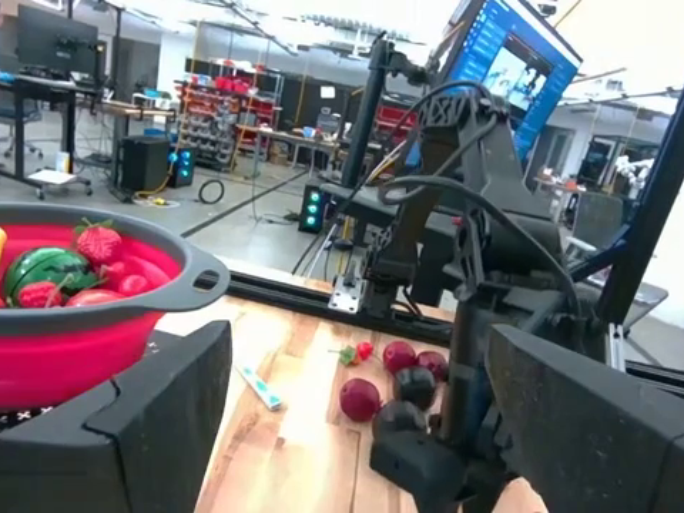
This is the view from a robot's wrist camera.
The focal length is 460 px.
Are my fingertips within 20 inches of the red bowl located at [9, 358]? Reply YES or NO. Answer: YES.
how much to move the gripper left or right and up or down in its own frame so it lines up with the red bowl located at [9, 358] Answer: 6.2 inches to the left, 2.4 inches down.
